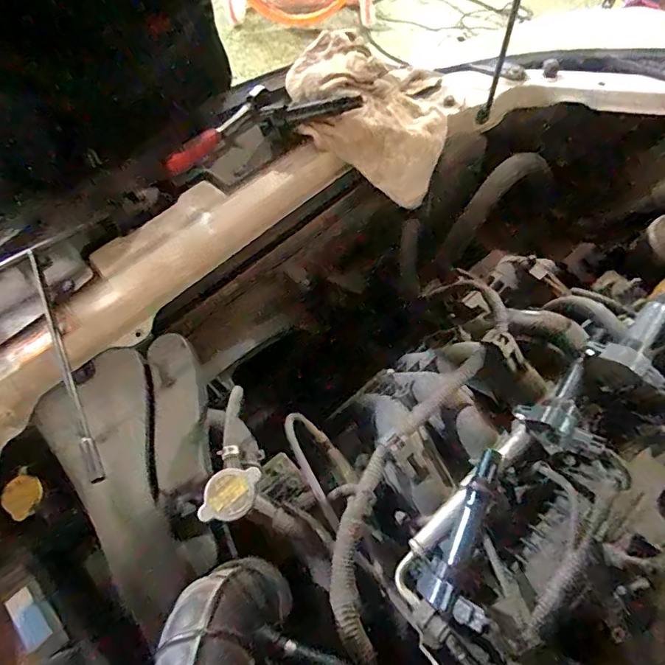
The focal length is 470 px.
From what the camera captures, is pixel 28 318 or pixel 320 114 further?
pixel 320 114

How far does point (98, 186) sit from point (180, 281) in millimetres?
160

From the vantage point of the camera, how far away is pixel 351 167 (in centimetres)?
62.8

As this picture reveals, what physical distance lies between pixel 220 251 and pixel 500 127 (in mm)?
443

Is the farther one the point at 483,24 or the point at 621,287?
the point at 483,24

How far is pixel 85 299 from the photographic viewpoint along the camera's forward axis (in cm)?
54.3

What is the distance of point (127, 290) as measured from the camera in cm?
56.0

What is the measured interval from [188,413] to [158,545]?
0.420ft

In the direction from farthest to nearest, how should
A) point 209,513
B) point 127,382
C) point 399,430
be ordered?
point 127,382 → point 399,430 → point 209,513

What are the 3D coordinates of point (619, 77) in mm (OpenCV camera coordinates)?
(388, -345, 637)

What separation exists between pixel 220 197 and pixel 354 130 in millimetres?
194

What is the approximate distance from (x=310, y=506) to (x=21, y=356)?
1.155 feet

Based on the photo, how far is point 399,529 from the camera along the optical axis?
1.580ft

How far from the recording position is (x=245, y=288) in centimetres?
60.6

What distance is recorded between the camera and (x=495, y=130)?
0.691 meters

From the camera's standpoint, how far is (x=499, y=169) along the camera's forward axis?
70.1cm

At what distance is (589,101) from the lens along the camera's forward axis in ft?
2.150

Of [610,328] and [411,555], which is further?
[610,328]

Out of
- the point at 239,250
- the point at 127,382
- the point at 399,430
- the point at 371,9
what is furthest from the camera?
the point at 371,9

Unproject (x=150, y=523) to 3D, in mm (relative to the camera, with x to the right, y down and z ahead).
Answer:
(-176, 185, 456)

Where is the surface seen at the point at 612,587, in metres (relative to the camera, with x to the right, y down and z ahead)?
(0.231, 0.211, 0.389)

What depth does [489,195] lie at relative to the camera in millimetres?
713

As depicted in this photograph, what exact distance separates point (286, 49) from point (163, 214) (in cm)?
156.1
